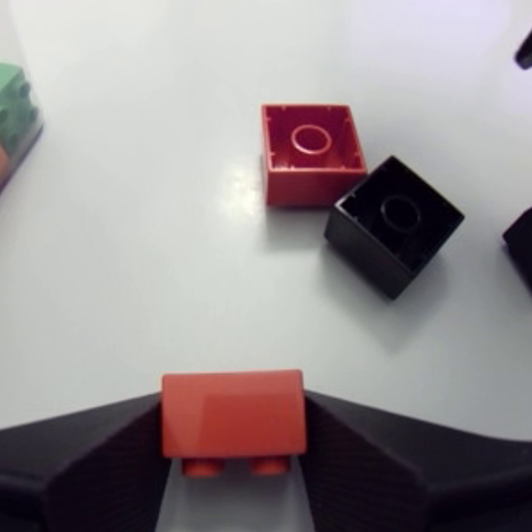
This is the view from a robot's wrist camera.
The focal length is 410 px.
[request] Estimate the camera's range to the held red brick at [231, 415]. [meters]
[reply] 0.085
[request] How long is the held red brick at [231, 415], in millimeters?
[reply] 32
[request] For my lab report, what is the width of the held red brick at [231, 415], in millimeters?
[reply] 19
